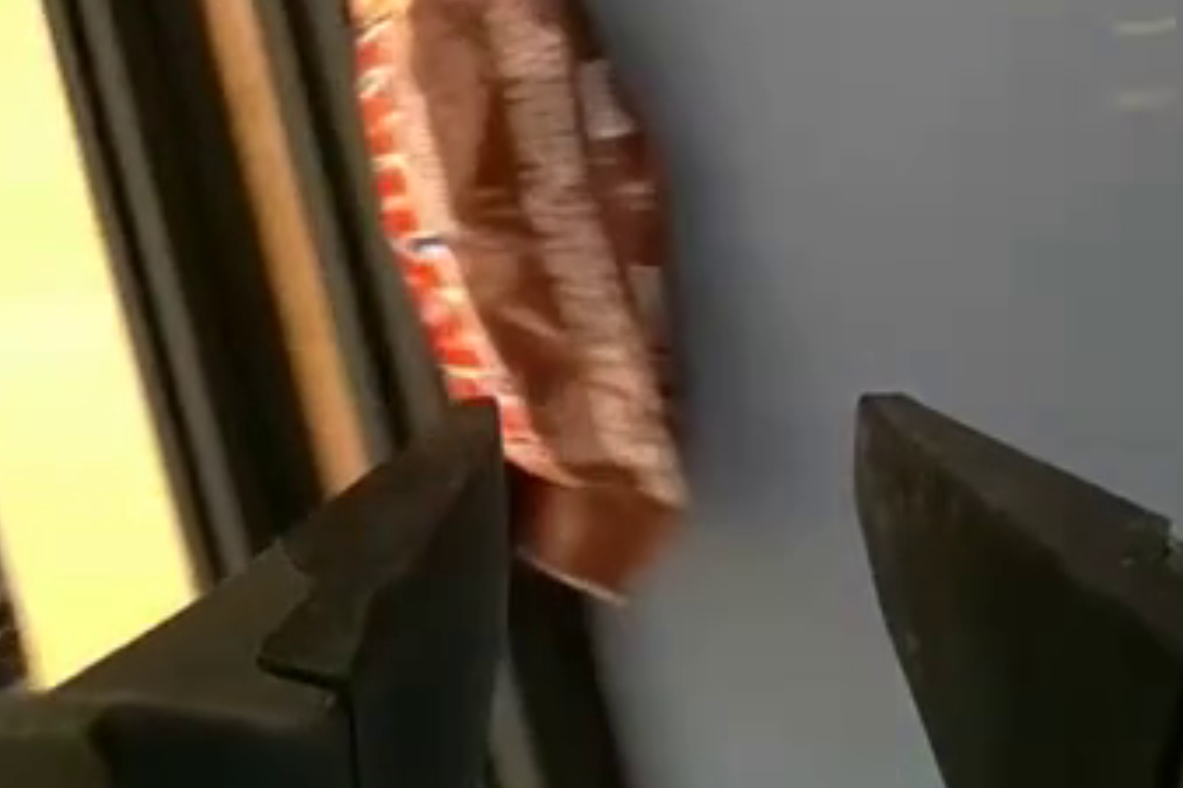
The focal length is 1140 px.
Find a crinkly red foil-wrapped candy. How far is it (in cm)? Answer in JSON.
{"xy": [505, 197], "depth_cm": 13.5}
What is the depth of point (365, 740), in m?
0.07
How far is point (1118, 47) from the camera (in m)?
0.11
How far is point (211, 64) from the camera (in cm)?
17.7
